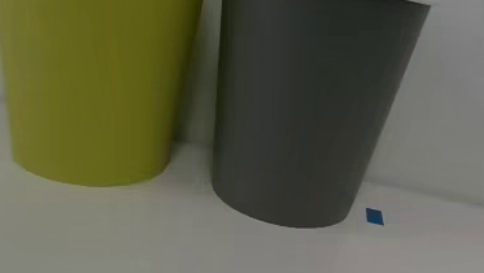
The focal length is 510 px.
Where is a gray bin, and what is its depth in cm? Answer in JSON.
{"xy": [302, 91], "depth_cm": 43.8}
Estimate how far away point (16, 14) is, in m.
0.415
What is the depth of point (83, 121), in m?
0.458
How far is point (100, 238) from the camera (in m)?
0.417
